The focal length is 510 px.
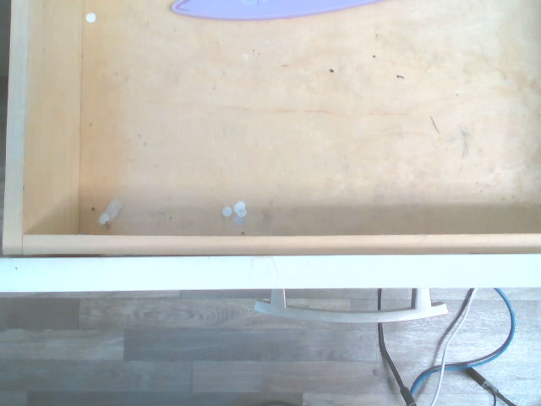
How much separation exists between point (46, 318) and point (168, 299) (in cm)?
25.6

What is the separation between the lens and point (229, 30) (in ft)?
1.245

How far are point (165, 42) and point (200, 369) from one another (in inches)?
32.66

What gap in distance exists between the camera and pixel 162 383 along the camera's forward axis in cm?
106.1

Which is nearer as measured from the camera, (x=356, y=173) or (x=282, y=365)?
(x=356, y=173)

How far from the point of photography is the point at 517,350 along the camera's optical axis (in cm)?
104.5

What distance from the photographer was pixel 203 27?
1.245 feet

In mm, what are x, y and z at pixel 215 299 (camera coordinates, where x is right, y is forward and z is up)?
(-117, 1067, -212)

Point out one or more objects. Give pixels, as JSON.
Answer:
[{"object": "slim curved silver handle", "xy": [351, 316]}]

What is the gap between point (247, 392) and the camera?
1056mm

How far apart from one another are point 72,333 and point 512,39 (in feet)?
3.254

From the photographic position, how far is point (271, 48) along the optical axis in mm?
378

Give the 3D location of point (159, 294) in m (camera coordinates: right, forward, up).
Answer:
(-0.234, 1.071, -0.201)

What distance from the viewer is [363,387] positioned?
41.30 inches

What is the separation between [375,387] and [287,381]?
0.179 meters

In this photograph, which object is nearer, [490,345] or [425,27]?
[425,27]

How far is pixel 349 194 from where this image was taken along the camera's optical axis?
0.367 meters
